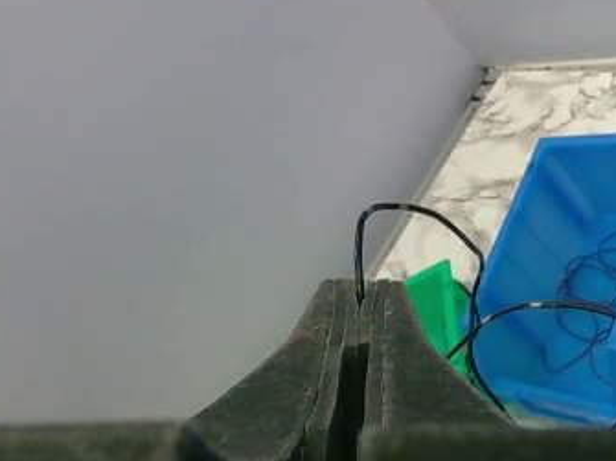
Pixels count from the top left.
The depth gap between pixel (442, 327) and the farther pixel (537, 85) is 6 in.
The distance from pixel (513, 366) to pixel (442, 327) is 5 in.
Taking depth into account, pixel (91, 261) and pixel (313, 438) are 29 in apart.
